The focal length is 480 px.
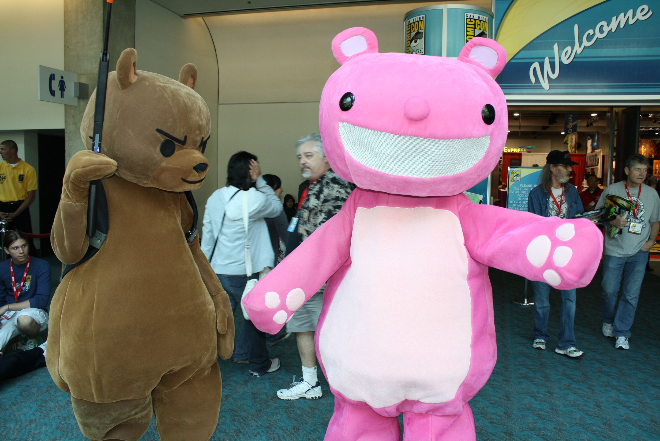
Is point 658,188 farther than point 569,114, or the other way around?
point 658,188

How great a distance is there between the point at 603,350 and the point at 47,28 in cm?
848

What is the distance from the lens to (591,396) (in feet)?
11.2

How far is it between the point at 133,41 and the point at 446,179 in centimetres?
679

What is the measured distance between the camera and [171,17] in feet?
27.8

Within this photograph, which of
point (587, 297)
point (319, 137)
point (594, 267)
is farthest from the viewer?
point (587, 297)

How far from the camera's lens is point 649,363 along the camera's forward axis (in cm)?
403

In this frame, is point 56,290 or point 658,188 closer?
point 56,290

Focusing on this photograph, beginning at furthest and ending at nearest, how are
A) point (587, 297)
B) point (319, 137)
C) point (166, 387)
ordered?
point (587, 297)
point (319, 137)
point (166, 387)

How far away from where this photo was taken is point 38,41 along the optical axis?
24.5 feet

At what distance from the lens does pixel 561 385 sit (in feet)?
11.8

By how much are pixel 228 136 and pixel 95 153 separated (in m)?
8.62

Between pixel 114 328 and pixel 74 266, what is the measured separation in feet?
0.95

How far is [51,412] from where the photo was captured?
3035 mm

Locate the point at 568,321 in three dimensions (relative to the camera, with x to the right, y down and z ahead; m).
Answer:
(2.02, 0.86, 4.11)

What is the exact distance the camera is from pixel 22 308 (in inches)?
155

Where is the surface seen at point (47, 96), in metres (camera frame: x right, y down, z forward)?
(-3.22, -1.42, 5.52)

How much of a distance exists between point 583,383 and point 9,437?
381cm

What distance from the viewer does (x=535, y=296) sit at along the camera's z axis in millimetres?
4301

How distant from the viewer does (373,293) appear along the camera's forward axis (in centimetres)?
159

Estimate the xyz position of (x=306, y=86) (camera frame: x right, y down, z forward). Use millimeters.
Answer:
(-458, -2655, 9602)

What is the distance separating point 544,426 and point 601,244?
6.77 ft

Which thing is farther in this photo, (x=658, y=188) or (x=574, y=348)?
(x=658, y=188)
